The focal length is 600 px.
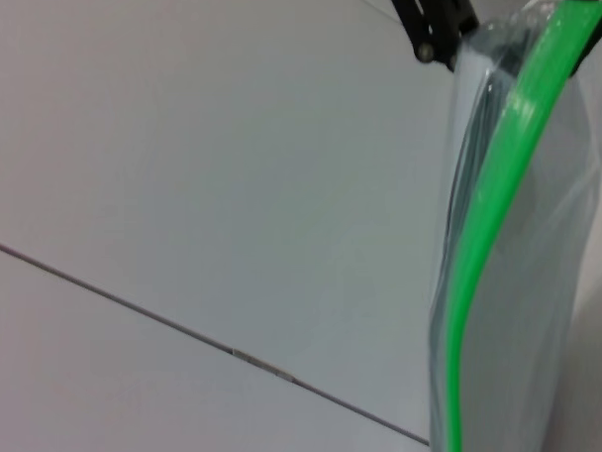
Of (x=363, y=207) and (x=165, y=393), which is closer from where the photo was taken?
(x=165, y=393)

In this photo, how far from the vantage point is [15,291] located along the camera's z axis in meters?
0.339

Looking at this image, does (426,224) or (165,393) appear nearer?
(165,393)

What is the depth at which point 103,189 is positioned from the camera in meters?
0.378

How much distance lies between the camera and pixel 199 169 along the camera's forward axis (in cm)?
41.0

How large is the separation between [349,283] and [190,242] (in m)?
0.119

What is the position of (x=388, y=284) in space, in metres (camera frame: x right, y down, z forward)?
(0.065, 0.044, 0.449)

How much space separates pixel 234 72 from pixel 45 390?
252 mm

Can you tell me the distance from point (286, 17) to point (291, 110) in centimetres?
8.4

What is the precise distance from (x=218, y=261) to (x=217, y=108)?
0.371 feet

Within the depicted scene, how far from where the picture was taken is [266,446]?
14.68 inches

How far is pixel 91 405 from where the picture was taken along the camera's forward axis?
33.8 centimetres

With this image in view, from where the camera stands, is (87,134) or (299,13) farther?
(299,13)

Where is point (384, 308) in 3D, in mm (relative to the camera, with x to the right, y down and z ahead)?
(61, 60, 441)

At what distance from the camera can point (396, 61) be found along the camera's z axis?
0.525m

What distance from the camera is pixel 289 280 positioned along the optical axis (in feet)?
1.359

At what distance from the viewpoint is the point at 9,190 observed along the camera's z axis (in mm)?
354

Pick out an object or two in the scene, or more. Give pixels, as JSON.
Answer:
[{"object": "bag", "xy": [543, 318]}, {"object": "zipper", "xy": [493, 209]}]
